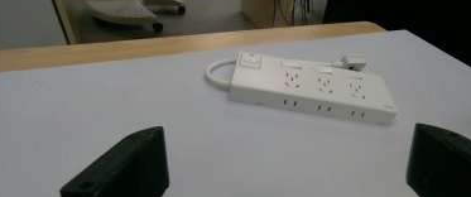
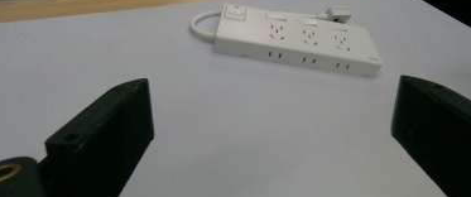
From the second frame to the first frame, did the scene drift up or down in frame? Down
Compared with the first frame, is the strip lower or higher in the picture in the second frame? Higher
